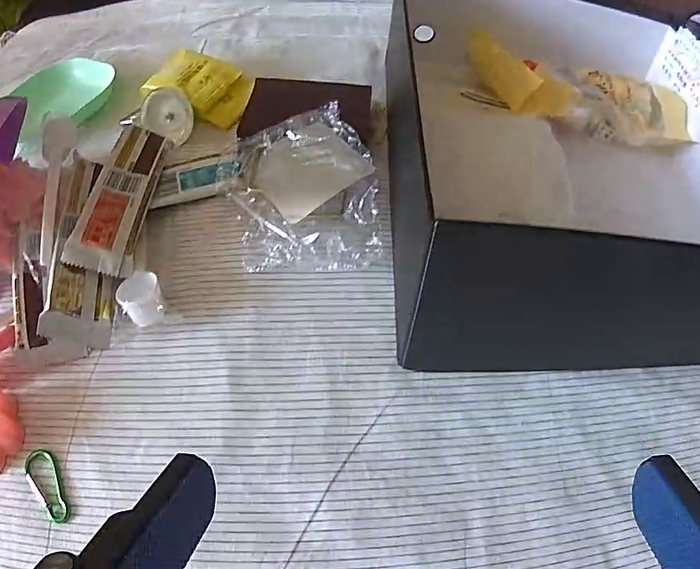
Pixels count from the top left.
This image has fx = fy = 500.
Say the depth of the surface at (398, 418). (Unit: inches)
About 10.1 inches.
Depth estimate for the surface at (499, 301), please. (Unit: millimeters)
Its depth is about 212 millimeters.
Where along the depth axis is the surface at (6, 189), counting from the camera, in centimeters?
It's about 27.3 centimeters away.
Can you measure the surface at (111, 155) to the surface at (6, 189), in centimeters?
~8.4 centimeters
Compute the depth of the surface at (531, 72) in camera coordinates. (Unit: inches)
Estimated at 13.5 inches.
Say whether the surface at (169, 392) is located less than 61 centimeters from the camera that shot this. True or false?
true
